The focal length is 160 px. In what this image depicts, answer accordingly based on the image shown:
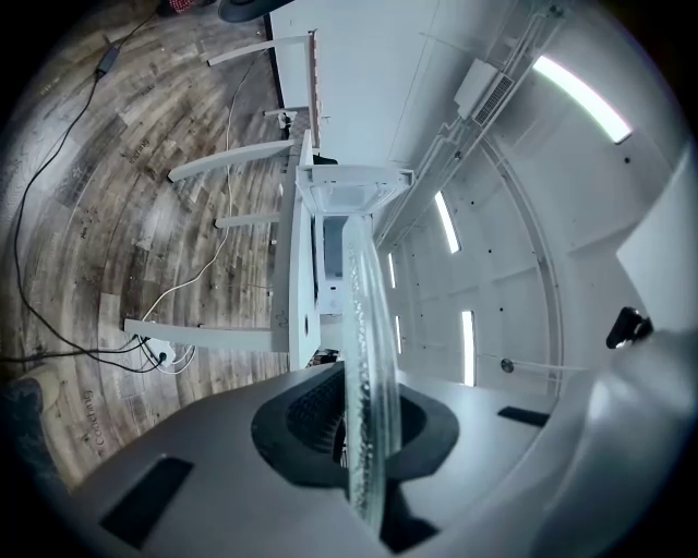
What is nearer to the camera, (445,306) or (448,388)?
(448,388)

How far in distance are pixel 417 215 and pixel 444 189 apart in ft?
3.077

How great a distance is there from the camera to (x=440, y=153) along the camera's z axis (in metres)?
2.420

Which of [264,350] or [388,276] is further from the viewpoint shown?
[388,276]

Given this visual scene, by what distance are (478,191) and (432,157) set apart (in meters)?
1.072

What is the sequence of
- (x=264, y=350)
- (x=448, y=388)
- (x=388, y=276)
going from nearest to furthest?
(x=448, y=388), (x=264, y=350), (x=388, y=276)

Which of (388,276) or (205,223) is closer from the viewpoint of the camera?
(205,223)

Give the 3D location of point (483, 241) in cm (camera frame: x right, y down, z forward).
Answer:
(240.9, -68.1, 244.7)

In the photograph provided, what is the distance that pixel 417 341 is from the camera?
4524 mm

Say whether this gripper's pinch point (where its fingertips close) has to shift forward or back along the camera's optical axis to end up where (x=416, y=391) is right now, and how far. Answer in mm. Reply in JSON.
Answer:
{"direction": "back", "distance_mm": 44}

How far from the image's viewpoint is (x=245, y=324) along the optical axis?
1.329 m

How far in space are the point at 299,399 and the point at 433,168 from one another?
395.7 centimetres

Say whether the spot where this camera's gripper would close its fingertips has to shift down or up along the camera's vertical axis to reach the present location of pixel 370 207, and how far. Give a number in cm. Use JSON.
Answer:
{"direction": "up", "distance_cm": 30.4}

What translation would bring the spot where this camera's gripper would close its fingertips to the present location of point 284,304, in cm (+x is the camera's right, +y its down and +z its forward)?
(-16.7, 0.8, 26.9)

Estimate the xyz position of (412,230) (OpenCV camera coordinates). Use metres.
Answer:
(1.916, -1.485, 4.720)

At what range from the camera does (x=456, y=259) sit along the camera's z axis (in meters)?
3.172

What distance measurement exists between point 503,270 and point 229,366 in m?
3.691

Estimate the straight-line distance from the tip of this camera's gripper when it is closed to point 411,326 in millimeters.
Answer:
5267

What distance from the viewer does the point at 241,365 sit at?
1162 mm

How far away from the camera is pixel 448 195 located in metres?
3.093

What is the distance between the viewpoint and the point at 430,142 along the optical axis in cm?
248.6

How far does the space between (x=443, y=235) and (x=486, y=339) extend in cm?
242.3

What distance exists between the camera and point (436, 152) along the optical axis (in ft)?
7.876

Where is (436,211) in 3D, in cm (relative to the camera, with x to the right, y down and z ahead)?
(211.6, -164.1, 357.5)

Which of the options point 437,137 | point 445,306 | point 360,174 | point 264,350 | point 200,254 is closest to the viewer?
point 360,174

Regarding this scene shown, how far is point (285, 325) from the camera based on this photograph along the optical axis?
368mm

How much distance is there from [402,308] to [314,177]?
5072 mm
